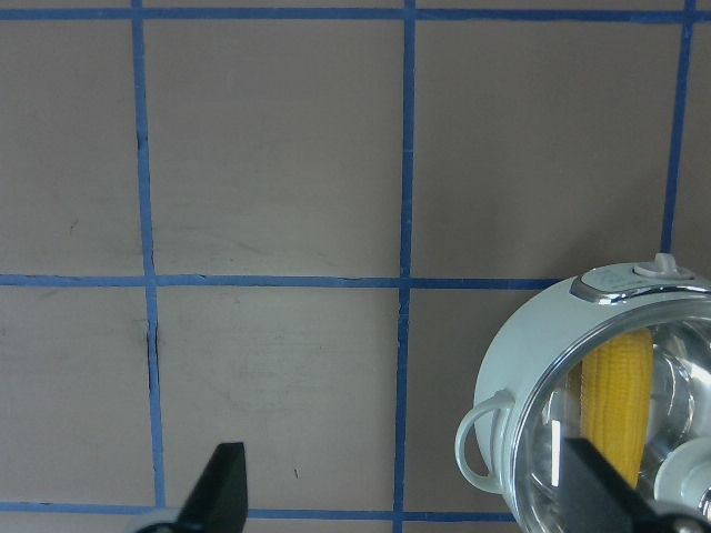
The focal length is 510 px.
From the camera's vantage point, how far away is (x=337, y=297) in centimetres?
48.4

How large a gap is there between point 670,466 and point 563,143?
0.27 meters

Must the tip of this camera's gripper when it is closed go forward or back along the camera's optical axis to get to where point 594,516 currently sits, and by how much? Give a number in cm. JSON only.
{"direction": "back", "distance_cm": 3.8}

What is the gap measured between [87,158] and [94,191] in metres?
0.03

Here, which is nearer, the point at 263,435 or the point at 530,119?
the point at 530,119

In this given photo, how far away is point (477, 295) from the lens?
482 millimetres

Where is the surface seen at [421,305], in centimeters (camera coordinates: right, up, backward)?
(5.8, -3.8, -48.4)

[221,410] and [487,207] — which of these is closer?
[487,207]

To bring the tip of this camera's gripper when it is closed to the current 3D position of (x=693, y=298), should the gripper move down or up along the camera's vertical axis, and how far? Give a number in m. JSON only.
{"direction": "up", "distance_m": 0.036}

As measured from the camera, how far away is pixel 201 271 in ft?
1.58

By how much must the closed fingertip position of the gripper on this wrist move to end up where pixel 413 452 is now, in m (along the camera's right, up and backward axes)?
(0.041, -0.126, -0.346)

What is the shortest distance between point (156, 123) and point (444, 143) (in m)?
0.26

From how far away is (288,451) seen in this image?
19.99 inches

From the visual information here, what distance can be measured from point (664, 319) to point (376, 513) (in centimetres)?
33.1

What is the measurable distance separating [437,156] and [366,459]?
0.987 feet

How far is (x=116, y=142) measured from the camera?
0.47 m

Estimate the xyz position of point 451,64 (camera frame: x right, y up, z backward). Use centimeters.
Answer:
(8.0, 17.6, -45.2)

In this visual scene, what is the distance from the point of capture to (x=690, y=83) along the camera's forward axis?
45.2cm

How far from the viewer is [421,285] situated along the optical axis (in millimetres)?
481

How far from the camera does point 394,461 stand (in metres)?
0.51

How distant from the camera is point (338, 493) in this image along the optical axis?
51.4 centimetres

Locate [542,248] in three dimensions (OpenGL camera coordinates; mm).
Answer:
(168, 16, -475)

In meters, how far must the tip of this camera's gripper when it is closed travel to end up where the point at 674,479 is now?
0.26

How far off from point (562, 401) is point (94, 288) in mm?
439

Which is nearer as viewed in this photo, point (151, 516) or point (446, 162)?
point (446, 162)
